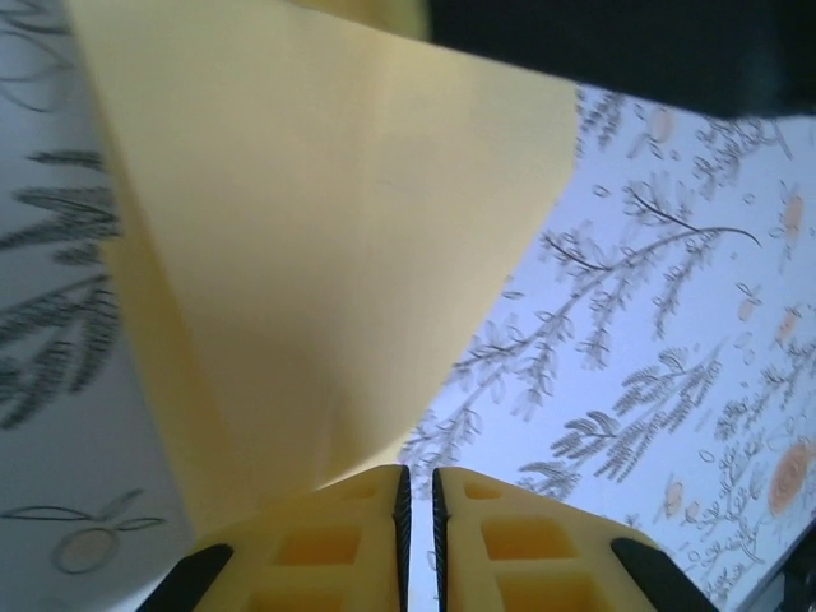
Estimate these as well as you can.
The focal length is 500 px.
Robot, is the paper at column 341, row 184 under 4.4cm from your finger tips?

nope

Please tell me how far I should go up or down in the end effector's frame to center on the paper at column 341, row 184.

5.2cm up

